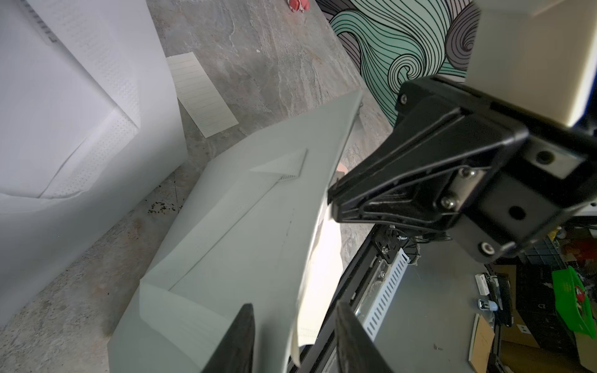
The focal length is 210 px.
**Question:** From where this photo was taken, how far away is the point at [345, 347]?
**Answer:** Looks like 7.5 centimetres.

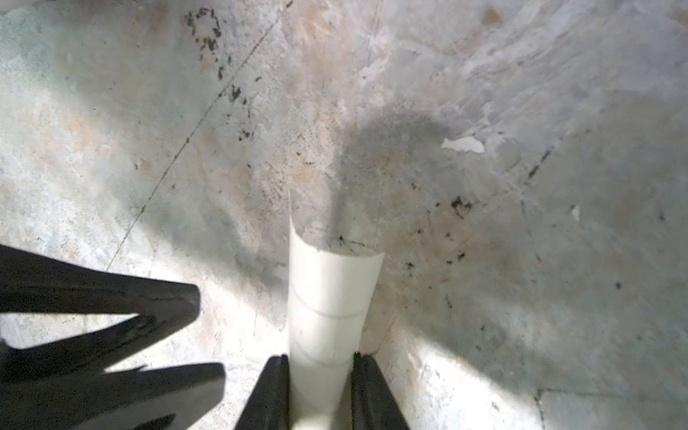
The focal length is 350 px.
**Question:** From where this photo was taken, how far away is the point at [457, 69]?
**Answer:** Looks like 9.9 centimetres.

